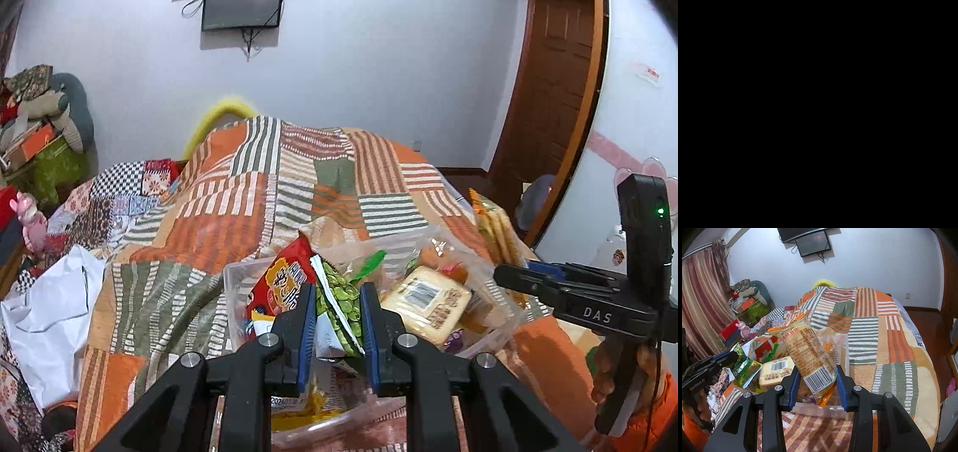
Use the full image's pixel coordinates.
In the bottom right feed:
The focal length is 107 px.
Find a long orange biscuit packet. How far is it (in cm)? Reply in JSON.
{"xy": [809, 355], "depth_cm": 10.5}
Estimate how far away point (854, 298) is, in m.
0.52
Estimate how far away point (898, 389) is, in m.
0.14
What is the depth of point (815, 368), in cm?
10.3
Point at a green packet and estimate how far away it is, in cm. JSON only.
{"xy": [742, 365], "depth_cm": 15.2}
